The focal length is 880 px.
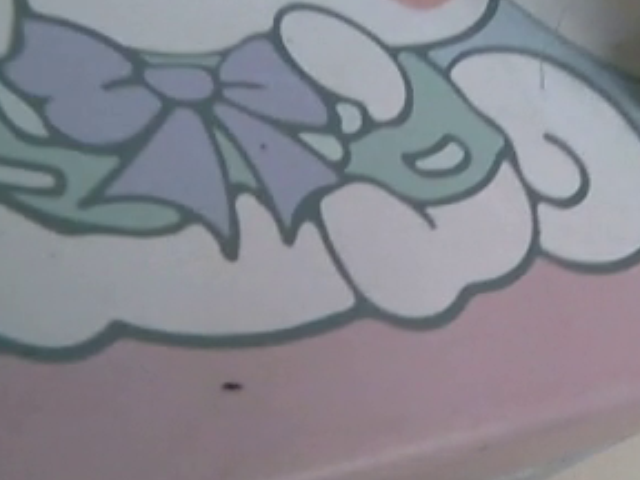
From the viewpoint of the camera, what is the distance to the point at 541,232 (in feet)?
0.216

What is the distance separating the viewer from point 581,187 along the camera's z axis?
0.229ft

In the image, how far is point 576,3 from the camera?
0.267 ft

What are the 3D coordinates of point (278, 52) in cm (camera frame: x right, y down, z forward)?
(-0.3, -1.3, 6.3)

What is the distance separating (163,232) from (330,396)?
14 mm

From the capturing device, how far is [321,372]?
0.051 m

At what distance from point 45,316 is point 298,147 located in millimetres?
20

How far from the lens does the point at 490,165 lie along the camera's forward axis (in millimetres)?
67

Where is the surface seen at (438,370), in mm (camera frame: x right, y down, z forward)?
(8, 8, 55)

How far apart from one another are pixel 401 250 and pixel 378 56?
0.016 meters

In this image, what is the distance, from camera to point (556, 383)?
0.060m

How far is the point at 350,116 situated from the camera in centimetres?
6.3

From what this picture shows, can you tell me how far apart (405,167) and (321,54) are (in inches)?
0.40

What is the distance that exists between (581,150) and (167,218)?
36mm

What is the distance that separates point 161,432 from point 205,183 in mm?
16

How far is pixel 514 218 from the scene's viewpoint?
65mm

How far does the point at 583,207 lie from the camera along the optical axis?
0.226 feet

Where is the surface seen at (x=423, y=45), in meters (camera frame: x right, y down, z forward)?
(0.008, -0.015, 0.069)
